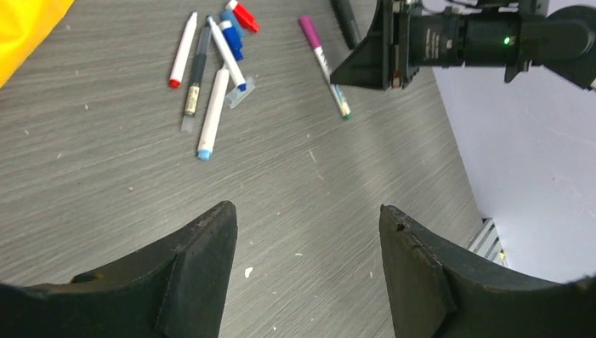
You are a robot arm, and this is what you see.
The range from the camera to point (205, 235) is 0.106 metres.
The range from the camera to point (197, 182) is 0.335 metres.
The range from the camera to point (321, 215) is 0.430 metres.
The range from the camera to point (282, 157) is 0.406 metres.
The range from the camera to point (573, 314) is 0.042 metres.
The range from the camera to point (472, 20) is 0.359 metres.
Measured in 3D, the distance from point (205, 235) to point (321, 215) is 0.330 metres.
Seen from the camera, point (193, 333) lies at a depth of 0.096 metres.
